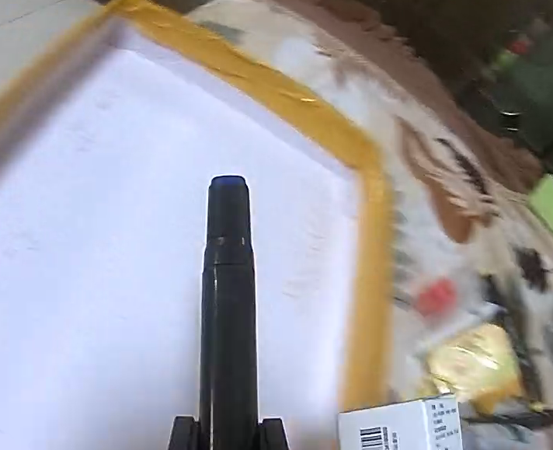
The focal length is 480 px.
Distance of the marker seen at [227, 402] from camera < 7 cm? Nope
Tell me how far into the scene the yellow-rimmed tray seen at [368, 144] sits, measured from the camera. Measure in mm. Approximately 349 mm.
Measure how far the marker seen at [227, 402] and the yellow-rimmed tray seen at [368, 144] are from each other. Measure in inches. Roughly 10.6 in.
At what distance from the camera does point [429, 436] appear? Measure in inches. That's 5.6 in.
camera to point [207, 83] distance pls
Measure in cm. Roughly 33.6 cm from the viewpoint.
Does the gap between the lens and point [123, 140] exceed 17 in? Nope
